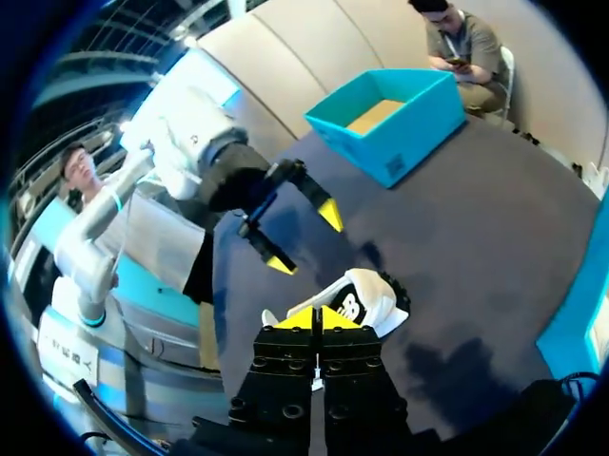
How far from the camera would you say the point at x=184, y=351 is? 165.0 cm.
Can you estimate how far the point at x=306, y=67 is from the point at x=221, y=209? 210.1 cm.
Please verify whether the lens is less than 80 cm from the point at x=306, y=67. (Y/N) N.
